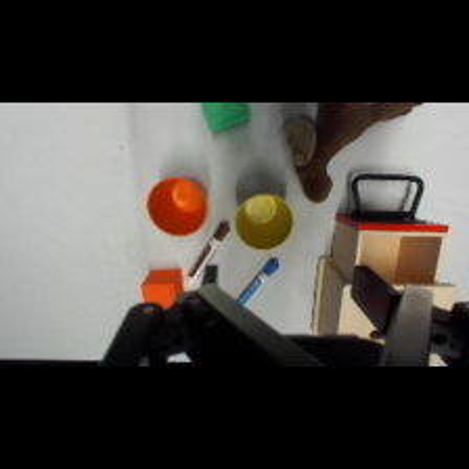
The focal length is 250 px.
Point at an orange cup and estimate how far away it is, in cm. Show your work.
Position in the image: (179, 208)
Endpoints: (147, 207), (206, 207)
Span in the image = 206 − 147 = 59 px
Real span ≈ 9.0 cm
Depth = focal length × real span ÷ span in the image = 250 × 9.0 ÷ 59 = 38.1 cm
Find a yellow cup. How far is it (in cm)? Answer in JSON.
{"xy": [262, 222], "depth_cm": 41.8}
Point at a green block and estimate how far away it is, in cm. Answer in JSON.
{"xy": [220, 116], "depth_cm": 32.4}
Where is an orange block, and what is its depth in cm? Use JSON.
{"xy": [160, 287], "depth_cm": 41.2}
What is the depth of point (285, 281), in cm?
46.2
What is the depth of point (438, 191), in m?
0.401
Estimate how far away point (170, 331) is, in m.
0.099
